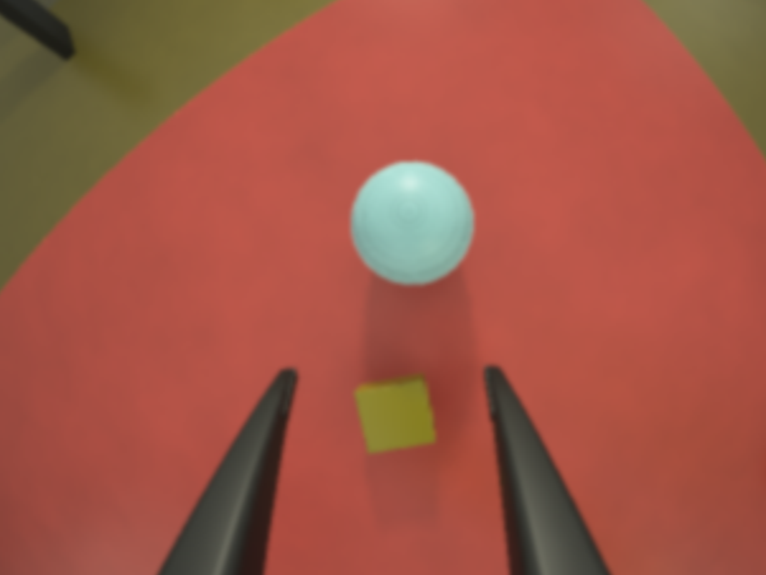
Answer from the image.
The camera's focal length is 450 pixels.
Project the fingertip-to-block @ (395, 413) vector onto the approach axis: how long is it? roughly 5.5cm
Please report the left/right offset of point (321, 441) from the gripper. left by 5.0cm
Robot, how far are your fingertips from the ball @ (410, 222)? roughly 9.2cm
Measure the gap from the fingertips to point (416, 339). roughly 13.5cm
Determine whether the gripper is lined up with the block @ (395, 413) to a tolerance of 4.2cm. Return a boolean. false
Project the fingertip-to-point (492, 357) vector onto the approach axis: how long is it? roughly 9.3cm
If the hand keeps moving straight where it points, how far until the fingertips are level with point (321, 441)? roughly 6.1cm
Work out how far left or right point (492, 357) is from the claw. right by 5.7cm
